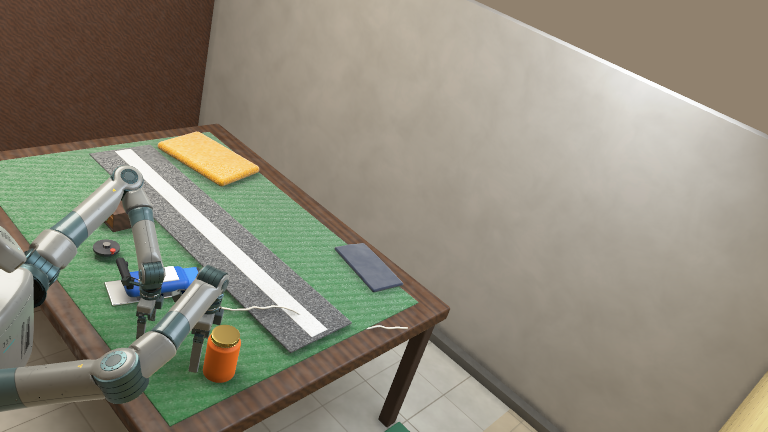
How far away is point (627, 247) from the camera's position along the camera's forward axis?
297.3cm

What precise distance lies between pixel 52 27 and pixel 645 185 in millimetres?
3625

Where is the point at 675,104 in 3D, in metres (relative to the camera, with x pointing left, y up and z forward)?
(-1.247, 0.477, 2.693)

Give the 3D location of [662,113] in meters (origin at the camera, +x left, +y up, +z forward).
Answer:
(-1.211, 0.446, 2.736)

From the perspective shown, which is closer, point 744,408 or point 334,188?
point 744,408

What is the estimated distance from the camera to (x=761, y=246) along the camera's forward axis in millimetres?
2588

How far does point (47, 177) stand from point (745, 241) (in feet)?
10.088

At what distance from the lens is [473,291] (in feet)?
11.977

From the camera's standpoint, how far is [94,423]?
9.149ft

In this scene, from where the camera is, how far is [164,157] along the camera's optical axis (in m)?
3.294

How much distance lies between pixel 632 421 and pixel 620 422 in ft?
0.217

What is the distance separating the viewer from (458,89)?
11.216ft

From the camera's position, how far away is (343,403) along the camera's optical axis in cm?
326.9

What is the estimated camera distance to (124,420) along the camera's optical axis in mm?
1997

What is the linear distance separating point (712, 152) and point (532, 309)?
123.0 centimetres

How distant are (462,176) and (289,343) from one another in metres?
1.563

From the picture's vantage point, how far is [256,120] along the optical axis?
4.678 metres

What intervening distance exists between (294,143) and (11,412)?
7.877ft

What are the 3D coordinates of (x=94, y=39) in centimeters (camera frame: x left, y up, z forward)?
(193.7, 118.1, 421.2)

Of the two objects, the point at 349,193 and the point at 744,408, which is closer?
the point at 744,408

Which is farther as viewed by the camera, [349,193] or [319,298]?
[349,193]

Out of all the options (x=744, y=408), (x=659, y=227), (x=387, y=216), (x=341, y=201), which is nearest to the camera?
(x=744, y=408)

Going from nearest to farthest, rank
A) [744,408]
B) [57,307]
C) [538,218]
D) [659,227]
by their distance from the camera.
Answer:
[57,307]
[744,408]
[659,227]
[538,218]
